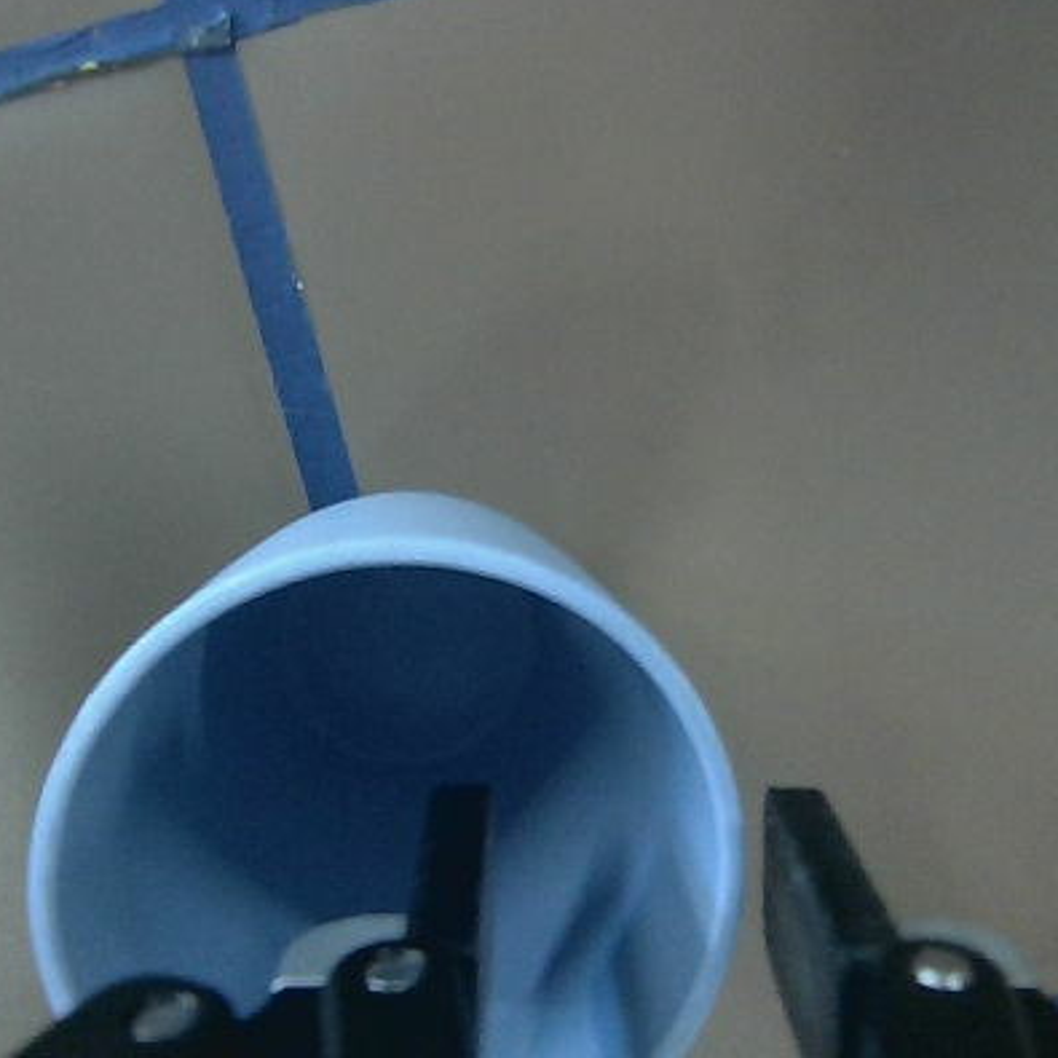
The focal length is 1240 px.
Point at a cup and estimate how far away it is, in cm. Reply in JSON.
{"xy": [368, 802], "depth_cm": 22.5}
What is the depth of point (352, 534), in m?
0.140
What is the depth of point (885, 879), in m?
0.254
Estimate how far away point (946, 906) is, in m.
0.255
